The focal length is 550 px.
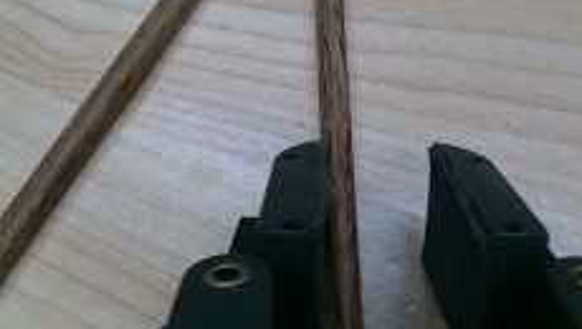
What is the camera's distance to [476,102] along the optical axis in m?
0.13

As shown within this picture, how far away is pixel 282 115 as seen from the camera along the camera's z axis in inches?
5.01

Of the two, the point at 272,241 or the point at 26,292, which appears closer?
the point at 272,241

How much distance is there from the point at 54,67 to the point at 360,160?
0.255 ft

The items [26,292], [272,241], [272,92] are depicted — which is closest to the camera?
[272,241]

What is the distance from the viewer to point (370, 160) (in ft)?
0.39

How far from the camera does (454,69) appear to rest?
13.1 cm

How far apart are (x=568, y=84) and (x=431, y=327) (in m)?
0.07

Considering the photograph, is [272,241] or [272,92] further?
[272,92]

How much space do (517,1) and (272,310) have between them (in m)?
0.12

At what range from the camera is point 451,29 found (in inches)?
5.41

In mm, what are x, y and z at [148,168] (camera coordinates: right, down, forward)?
(-31, 1, 122)

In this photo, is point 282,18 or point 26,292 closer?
point 26,292

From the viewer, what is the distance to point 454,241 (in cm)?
7.9

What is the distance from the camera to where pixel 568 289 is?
0.207ft

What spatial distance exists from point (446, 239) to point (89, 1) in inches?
4.46

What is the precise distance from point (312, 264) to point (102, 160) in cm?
6.9

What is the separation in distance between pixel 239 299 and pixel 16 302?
0.07m

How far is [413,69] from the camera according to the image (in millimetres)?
132

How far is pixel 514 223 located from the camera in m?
0.07

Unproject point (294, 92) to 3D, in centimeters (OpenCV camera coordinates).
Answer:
(0.1, -1.7, 13.0)

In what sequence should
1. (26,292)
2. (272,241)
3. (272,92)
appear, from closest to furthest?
(272,241)
(26,292)
(272,92)

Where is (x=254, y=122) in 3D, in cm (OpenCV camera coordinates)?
(-0.8, -0.9, 12.7)
